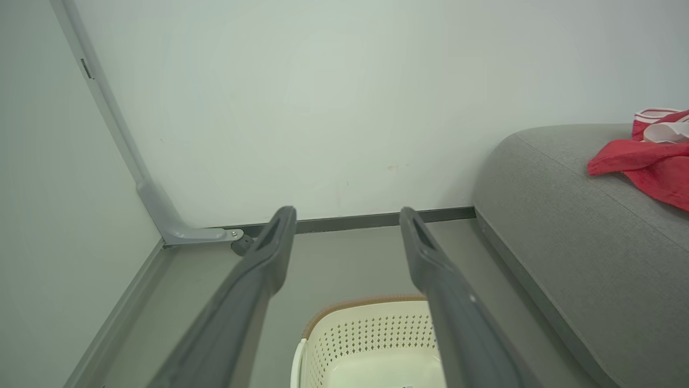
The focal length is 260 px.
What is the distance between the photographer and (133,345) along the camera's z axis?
0.550m

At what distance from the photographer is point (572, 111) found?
2.321ft

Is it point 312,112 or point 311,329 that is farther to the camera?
point 312,112

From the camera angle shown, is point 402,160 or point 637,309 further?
point 402,160

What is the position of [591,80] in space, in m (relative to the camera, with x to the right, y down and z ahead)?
(0.646, -0.334, 0.657)

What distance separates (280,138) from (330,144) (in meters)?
0.132

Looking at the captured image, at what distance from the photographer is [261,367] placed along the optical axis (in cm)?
51.4

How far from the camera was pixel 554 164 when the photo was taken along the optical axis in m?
0.519

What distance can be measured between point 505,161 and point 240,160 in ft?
2.226

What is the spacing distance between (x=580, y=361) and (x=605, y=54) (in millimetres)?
730

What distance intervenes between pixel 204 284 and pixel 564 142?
3.062ft

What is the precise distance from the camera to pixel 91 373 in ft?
1.483

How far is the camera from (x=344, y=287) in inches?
26.98

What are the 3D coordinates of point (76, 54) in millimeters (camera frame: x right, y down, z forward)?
(-536, -299, 468)

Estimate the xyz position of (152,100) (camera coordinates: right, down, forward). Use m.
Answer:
(-0.448, -0.242, 0.575)

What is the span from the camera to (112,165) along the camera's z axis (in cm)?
56.1

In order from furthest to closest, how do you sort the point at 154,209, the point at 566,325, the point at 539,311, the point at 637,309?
the point at 154,209, the point at 539,311, the point at 566,325, the point at 637,309

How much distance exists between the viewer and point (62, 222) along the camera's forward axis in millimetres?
433

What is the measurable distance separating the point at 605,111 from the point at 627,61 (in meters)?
0.136

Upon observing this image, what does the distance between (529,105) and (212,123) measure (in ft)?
2.703

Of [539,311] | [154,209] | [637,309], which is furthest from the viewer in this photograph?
[154,209]

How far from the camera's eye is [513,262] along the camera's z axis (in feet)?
2.047

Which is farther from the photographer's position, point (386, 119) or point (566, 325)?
point (386, 119)
